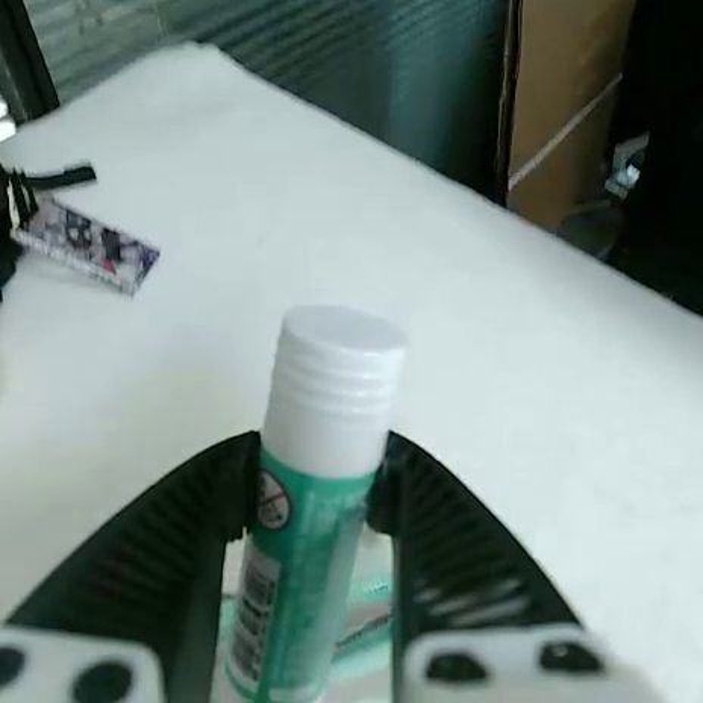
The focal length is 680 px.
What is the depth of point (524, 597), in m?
0.091
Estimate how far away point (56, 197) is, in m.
0.598
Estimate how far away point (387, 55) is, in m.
1.061
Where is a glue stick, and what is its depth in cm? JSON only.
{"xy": [340, 355], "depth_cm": 11.8}
